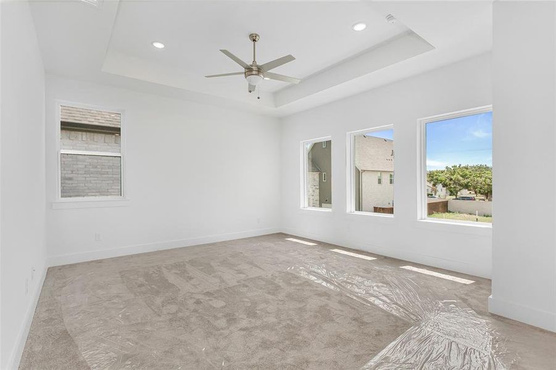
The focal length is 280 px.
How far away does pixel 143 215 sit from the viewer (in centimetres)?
502

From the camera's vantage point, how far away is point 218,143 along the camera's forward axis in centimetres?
595

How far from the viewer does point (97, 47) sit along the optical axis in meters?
3.38

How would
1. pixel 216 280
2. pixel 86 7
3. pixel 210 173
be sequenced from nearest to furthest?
pixel 86 7
pixel 216 280
pixel 210 173

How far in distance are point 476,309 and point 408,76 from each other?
10.8 ft

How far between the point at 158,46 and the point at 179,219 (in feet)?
9.91

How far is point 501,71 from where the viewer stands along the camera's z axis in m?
2.55

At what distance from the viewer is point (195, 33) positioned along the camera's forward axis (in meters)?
3.58

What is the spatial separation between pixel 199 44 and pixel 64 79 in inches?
89.4

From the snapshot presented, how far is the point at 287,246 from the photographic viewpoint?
5422mm

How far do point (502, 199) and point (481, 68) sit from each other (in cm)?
200

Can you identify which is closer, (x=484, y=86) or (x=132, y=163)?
(x=484, y=86)

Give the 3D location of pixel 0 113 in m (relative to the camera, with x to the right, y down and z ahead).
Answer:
(-1.66, -0.43, 1.67)

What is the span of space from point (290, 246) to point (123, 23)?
170 inches

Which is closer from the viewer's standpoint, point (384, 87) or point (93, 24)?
point (93, 24)

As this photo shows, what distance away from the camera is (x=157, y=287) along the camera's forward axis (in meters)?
3.34

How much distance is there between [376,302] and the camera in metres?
2.86

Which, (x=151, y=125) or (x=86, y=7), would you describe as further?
(x=151, y=125)

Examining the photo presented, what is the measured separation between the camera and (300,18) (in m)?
3.27

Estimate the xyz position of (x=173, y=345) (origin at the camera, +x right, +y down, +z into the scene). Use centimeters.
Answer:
(-80, 123, 214)

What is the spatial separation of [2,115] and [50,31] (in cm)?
192

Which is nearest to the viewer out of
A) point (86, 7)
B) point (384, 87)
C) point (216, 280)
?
point (86, 7)

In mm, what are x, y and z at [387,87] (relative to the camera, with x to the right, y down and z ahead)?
(1818, -1609, 4621)
